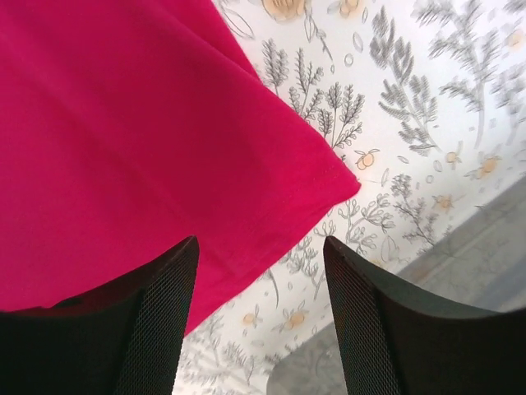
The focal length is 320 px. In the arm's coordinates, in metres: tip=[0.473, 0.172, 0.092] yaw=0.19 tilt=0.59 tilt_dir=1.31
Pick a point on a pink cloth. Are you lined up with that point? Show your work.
Pink cloth: pixel (145, 136)
Going straight down, the gripper lands at: (233, 195)
Error right in the image ≈ -0.050 m
Error up in the image ≈ 0.041 m
Image right, in the arm's axes = (cos(yaw), sin(yaw)) = (cos(0.19), sin(0.19)) = (0.982, 0.189)
Image up, in the arm's axes = (-sin(yaw), cos(yaw)) = (-0.189, 0.982)
Move = error right * image right + error up * image up = -0.050 * (0.982, 0.189) + 0.041 * (-0.189, 0.982) = (-0.057, 0.031) m
New position = tip + move = (0.473, 0.172) + (-0.057, 0.031) = (0.416, 0.203) m
Length of the move = sqrt((-0.057)^2 + 0.031^2) = 0.065 m
Lined up (within 0.02 m)? 0.065 >= 0.02, so no
